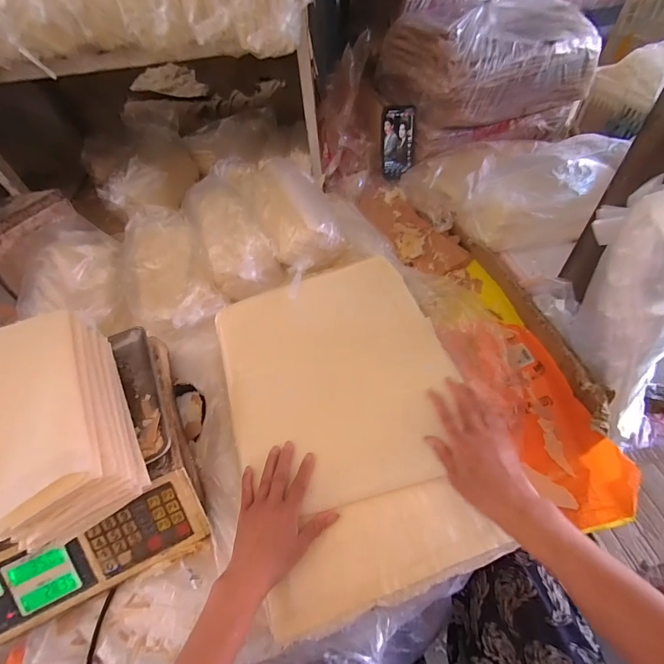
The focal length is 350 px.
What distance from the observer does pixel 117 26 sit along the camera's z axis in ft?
1.972

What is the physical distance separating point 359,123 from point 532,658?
3.566 ft

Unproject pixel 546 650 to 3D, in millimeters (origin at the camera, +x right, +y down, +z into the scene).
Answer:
(249, 370, 406)

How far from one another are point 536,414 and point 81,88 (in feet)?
4.785

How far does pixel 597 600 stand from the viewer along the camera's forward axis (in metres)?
0.295

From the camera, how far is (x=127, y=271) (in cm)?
69.7

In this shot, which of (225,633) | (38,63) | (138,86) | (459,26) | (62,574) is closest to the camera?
(225,633)

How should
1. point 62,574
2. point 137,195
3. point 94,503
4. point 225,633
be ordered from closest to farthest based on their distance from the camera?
1. point 225,633
2. point 94,503
3. point 62,574
4. point 137,195

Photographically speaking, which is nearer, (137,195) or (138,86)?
(137,195)

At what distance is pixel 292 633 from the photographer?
1.213ft

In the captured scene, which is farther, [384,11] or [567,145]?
[384,11]

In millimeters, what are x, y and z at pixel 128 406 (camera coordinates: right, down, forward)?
(-278, 101, 477)

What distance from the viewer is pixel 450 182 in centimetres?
75.8

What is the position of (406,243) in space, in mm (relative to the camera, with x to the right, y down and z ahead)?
(160, -190, 749)

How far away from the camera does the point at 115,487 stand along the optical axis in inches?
14.45

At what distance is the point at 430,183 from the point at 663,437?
0.859 meters

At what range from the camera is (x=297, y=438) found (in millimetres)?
506

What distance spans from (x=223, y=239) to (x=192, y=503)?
44.7cm

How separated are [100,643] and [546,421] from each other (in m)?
0.666

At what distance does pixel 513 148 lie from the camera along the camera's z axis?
81.0 centimetres

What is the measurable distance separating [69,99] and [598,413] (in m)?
1.516

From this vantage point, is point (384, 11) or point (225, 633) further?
point (384, 11)

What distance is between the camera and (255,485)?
458 millimetres
